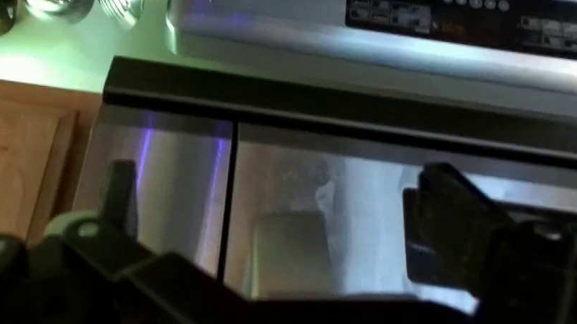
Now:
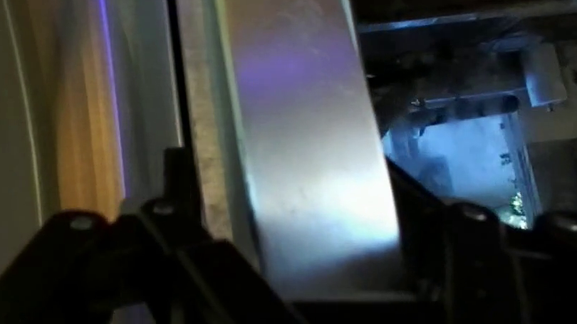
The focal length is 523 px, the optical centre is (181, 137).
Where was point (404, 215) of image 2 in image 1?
on the gripper
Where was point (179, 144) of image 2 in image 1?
moved
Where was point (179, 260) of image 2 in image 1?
on the gripper
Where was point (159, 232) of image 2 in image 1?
on the gripper
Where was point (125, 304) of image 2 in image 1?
on the gripper
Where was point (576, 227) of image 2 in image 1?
on the gripper
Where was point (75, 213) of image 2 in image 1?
on the gripper
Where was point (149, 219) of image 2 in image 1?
on the gripper
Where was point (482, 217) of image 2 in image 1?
on the gripper
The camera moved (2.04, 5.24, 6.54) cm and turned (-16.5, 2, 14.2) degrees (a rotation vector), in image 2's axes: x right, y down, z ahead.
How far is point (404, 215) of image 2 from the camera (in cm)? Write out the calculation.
Match in image 1: it moves with the camera, so can't triangulate
Estimated depth ≈ 13.3 cm
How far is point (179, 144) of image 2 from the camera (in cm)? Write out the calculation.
Match in image 1: it moved, so can't triangulate
Estimated depth ≈ 16.9 cm
